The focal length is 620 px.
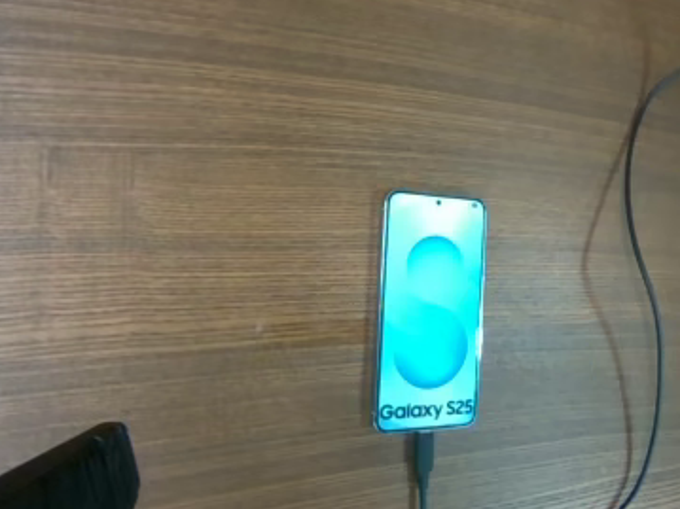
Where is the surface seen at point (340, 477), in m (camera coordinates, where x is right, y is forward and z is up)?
(0.001, 0.370, -0.132)

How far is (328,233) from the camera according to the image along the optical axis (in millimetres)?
366

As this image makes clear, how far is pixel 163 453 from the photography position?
0.339 meters

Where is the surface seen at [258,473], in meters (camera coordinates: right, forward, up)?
(-0.043, 0.355, -0.122)

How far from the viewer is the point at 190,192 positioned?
0.342m

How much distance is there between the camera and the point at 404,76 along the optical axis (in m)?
0.381

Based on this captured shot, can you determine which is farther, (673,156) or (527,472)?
(673,156)

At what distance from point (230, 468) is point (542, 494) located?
218 millimetres

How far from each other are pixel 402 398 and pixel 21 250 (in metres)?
0.215

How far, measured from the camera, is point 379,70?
0.375 m

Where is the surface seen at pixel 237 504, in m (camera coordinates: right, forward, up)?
(-0.054, 0.351, -0.136)

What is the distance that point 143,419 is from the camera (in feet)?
1.101

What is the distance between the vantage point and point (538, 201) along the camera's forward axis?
415 mm

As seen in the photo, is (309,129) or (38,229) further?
(309,129)

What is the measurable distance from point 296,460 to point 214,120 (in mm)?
196

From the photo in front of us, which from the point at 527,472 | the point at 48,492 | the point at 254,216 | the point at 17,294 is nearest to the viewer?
the point at 48,492

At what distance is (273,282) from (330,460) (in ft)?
0.362

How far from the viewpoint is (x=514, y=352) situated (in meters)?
0.409

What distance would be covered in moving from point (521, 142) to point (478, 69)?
5.9cm

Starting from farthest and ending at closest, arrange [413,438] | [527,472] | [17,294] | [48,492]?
[527,472], [413,438], [17,294], [48,492]

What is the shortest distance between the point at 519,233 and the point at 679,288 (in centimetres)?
16.4

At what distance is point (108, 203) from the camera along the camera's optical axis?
1.081ft

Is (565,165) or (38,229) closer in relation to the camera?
(38,229)
